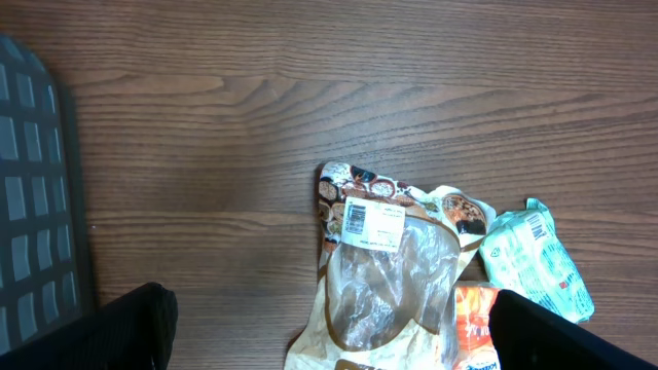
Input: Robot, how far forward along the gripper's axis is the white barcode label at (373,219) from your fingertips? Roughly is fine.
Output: ~16cm
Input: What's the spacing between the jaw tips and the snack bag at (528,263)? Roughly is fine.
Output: ~29cm
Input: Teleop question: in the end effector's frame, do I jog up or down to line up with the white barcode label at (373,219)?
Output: down
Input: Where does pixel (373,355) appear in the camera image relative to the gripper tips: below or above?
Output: below
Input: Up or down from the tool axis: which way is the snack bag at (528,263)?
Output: down
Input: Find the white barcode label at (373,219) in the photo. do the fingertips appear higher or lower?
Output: lower
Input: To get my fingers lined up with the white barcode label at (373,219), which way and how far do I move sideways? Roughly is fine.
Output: 4cm to the right
